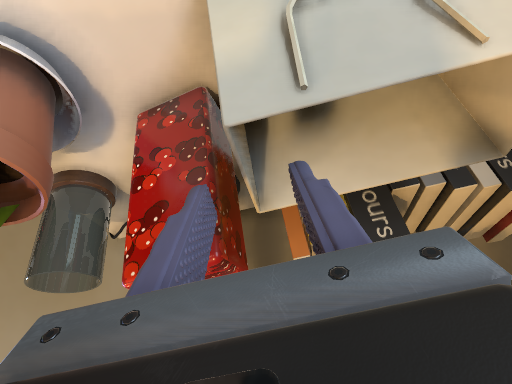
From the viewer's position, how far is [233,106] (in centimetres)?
15.5

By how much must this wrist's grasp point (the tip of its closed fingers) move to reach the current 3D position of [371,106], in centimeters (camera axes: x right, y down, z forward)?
(10.7, -7.6, 7.9)

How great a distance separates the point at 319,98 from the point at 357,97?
0.148m

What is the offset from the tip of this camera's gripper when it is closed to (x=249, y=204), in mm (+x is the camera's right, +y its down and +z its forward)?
(-11, 27, 425)

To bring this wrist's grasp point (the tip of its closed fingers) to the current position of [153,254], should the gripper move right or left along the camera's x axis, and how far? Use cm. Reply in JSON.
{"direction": "left", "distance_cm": 3.8}

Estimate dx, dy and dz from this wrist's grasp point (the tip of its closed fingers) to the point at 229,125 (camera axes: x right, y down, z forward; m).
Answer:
(-0.011, -0.033, -0.036)

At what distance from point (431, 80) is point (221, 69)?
8.07 inches

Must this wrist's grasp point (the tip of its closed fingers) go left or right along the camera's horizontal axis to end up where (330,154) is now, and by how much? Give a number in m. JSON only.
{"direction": "right", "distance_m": 0.065}

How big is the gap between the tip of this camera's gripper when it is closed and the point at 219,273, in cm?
10.9

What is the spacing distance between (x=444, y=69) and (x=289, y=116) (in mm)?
149

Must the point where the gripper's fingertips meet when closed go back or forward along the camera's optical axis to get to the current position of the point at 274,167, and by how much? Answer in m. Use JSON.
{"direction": "forward", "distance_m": 0.065}

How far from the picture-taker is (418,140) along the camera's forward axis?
0.237 meters

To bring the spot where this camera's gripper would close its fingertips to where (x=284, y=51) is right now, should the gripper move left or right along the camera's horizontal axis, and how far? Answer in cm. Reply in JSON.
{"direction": "right", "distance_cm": 1.9}

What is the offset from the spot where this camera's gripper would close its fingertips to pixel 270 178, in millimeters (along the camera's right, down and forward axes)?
(15, -10, 59)

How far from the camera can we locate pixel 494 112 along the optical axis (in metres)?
0.216

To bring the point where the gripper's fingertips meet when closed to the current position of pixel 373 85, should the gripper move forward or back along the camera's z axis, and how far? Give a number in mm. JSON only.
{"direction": "back", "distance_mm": 41}

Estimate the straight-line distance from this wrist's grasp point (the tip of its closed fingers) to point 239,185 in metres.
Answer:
0.340

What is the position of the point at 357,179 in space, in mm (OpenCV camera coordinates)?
(79, -10, 229)

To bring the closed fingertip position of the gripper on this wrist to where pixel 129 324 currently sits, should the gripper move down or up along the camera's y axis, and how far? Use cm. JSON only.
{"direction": "down", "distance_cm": 3.2}

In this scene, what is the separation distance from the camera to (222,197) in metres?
0.284
